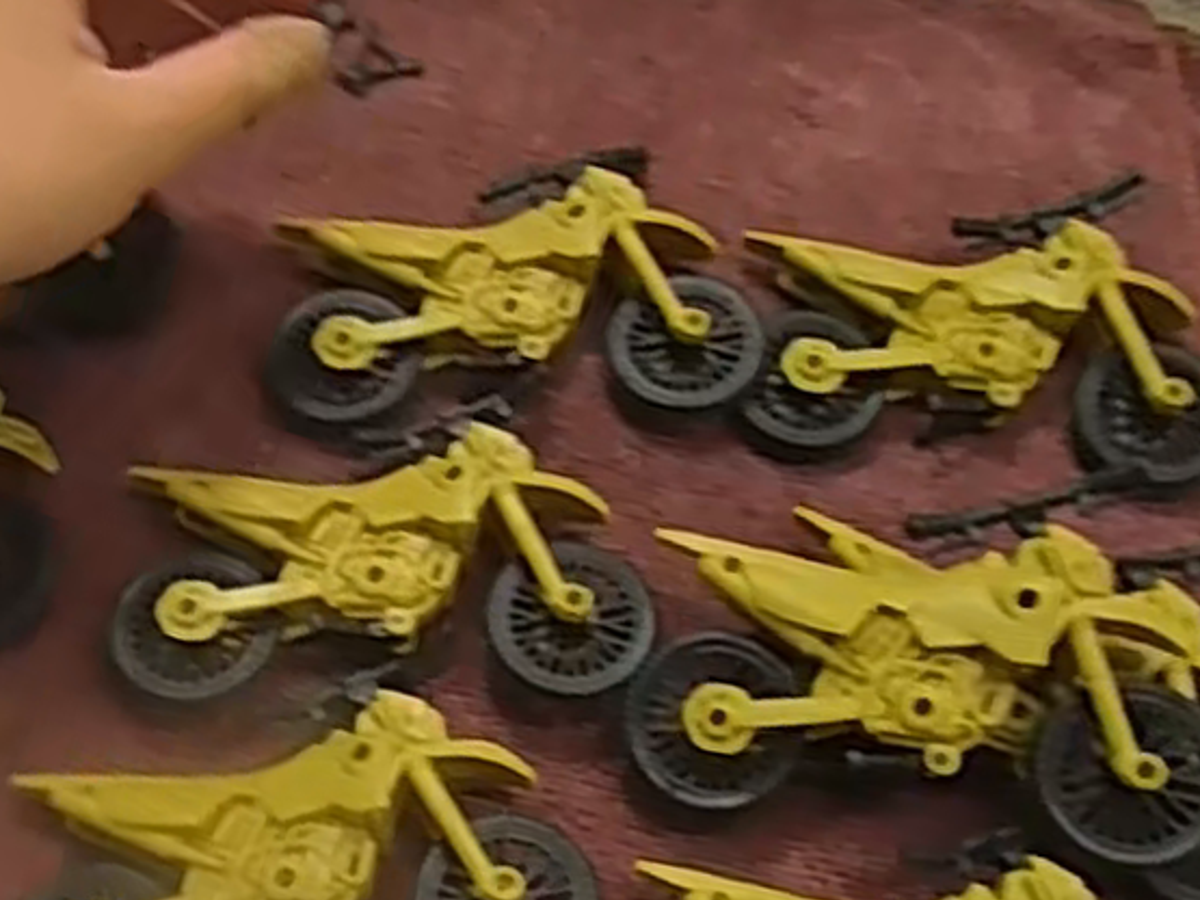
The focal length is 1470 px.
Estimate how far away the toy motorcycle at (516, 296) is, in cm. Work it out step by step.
Edges: (269, 358), (766, 336)
Actual size ≈ 12.1 cm
Size in pixels = √((766 - 269)² + (358 - 336)²) = 497 px
Distance from the camera = focal length · actual size / size in pixels = 1470 · 12.1 / 497 = 35.8 cm
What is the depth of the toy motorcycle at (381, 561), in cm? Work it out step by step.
Edges: (113, 618), (656, 612)
Actual size ≈ 12.1 cm
Size in pixels = √((656 - 113)² + (618 - 612)²) = 543 px
Distance from the camera = focal length · actual size / size in pixels = 1470 · 12.1 / 543 = 32.8 cm
